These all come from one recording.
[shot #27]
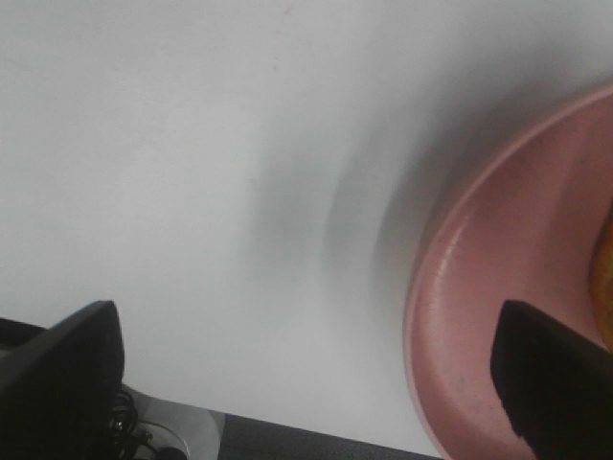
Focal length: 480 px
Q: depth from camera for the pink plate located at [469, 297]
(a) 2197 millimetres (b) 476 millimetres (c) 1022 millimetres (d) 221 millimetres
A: (d)
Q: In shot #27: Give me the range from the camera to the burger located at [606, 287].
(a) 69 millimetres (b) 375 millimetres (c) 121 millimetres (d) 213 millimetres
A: (d)
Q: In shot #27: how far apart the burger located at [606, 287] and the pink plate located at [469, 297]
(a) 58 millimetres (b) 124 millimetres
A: (a)
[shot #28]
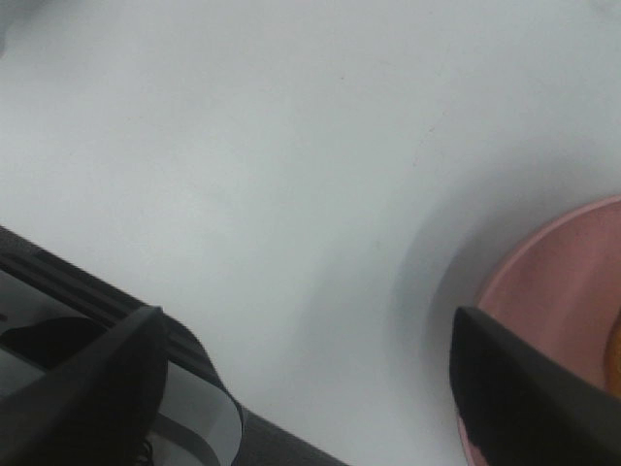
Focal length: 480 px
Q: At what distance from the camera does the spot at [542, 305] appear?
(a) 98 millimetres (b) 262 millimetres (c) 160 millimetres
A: (b)
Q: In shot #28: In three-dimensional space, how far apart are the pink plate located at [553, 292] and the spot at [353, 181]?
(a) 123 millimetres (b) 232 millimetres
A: (a)
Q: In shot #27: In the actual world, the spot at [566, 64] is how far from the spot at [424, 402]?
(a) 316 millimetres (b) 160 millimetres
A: (b)
